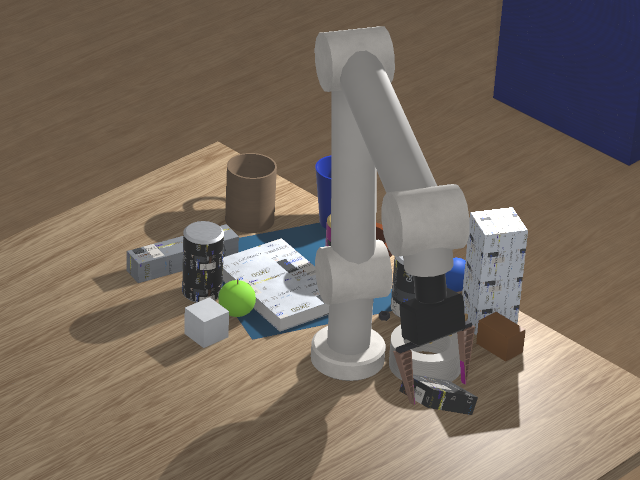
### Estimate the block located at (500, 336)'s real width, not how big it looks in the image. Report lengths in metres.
about 0.08 m

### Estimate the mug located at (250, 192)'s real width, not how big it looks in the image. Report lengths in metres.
about 0.08 m

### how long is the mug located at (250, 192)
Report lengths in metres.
about 0.14 m

